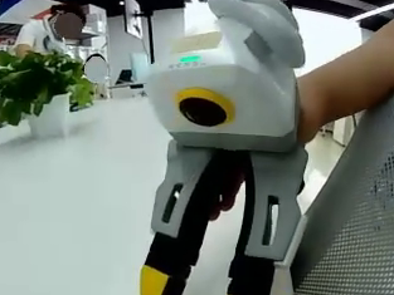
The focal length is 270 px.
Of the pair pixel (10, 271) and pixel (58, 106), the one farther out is pixel (58, 106).
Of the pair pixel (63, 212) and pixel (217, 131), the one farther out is pixel (63, 212).
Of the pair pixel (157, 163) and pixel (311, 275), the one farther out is pixel (157, 163).
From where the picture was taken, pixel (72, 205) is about 31.1 cm away.
